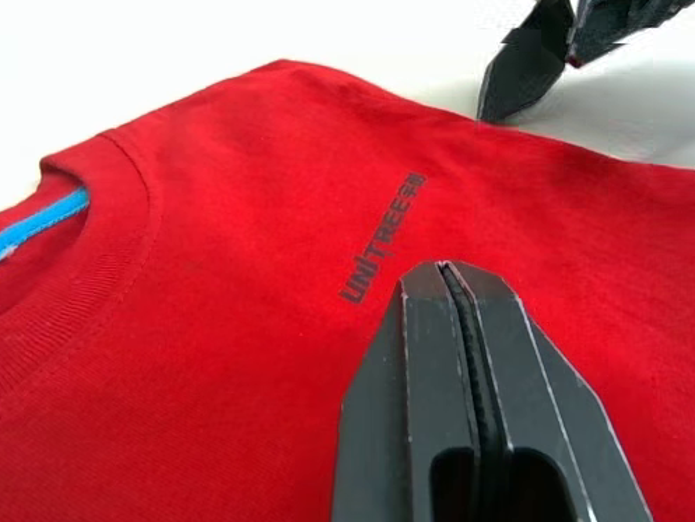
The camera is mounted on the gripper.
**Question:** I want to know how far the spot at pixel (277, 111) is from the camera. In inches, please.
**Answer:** 8.3 inches.

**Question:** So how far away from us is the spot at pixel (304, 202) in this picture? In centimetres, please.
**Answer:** 17.0 centimetres.

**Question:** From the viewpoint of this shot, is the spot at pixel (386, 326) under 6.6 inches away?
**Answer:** Yes.

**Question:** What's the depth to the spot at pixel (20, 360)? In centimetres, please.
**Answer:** 13.0 centimetres.

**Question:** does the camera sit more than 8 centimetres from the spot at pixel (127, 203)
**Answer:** Yes.

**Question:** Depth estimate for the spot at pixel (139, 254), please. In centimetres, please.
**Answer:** 15.2 centimetres.

